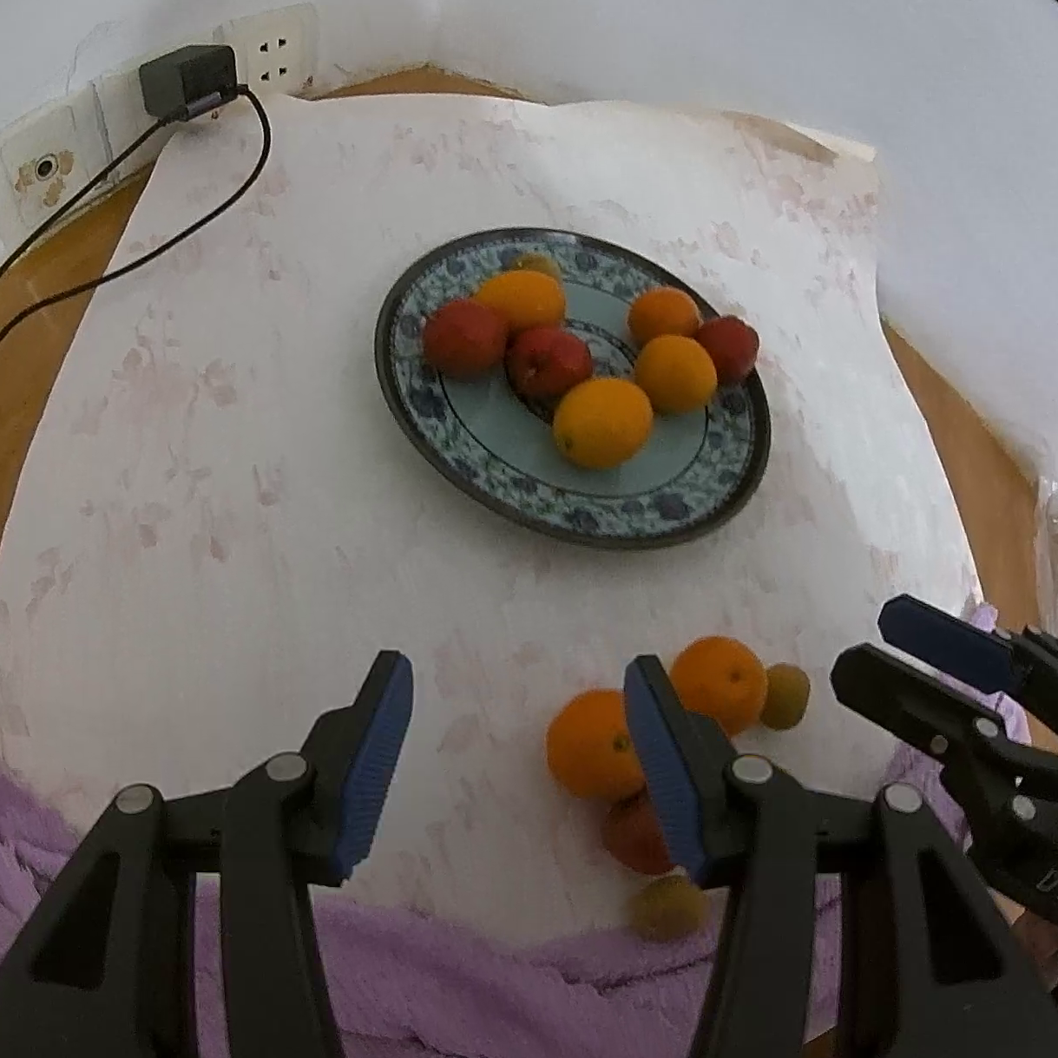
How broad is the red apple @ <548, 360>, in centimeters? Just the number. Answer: 3.3
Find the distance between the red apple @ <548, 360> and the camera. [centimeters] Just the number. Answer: 19.1
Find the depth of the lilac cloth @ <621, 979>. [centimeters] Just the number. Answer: 12.2
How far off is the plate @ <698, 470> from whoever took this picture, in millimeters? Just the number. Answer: 214
